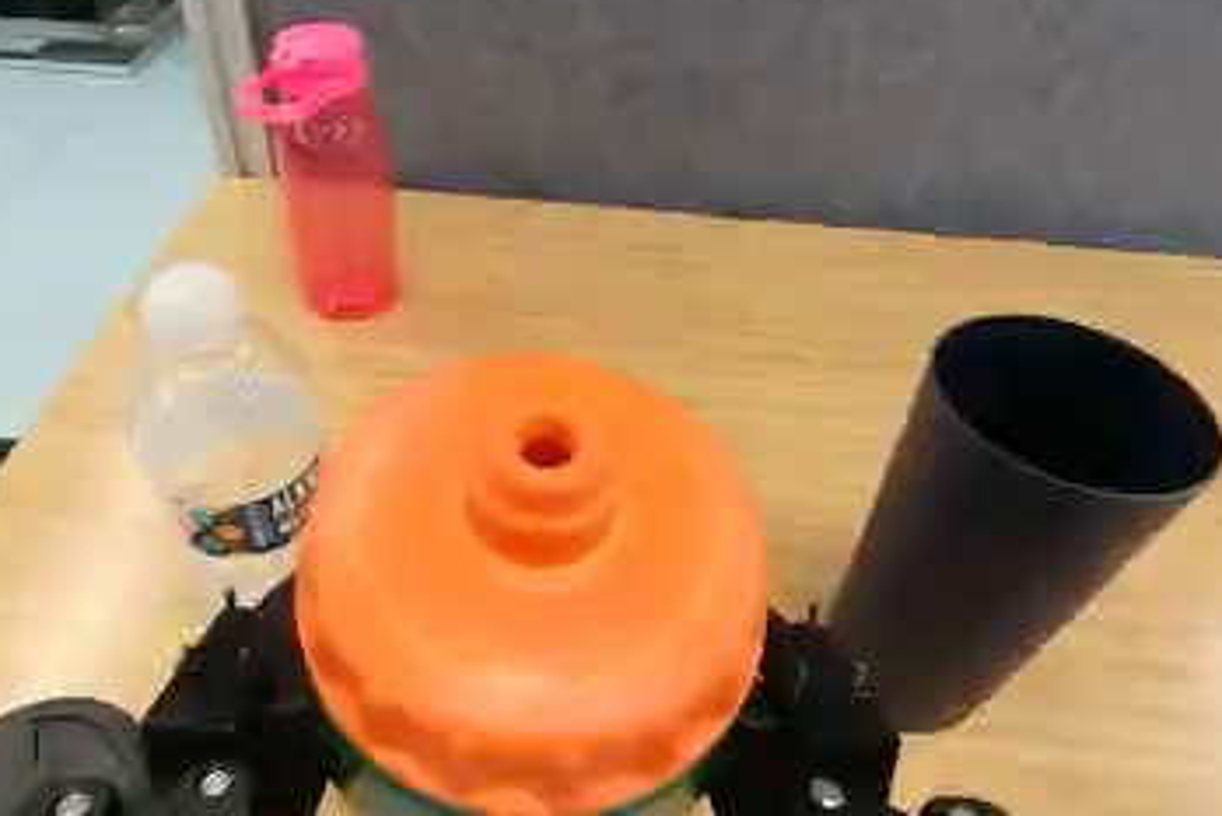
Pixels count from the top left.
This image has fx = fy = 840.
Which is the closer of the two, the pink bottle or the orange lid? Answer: It's the orange lid.
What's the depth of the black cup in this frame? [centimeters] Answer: Around 31.6 centimeters.
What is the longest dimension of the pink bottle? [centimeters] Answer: Somewhere around 17.0 centimeters.
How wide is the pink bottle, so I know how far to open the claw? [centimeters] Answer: Approximately 6.3 centimeters.
